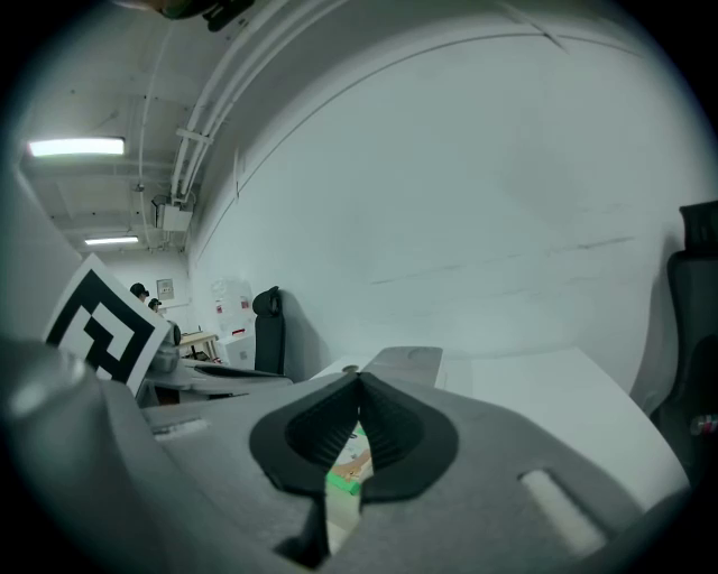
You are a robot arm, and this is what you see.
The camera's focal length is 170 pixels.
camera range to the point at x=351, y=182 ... 0.666 meters
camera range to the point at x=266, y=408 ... 0.054 meters
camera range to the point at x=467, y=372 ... 0.423 meters
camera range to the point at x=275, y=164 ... 0.949 meters
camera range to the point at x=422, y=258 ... 0.558 meters
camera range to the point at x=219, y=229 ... 1.651 meters
